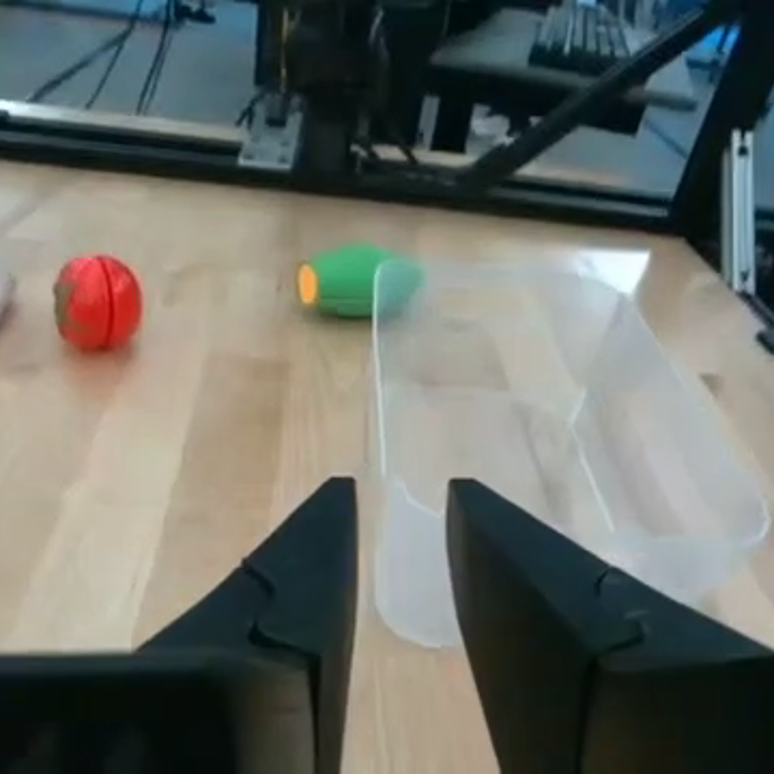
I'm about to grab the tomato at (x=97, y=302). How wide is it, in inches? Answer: About 1.9 inches.
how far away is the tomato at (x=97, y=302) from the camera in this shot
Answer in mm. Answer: About 388 millimetres.
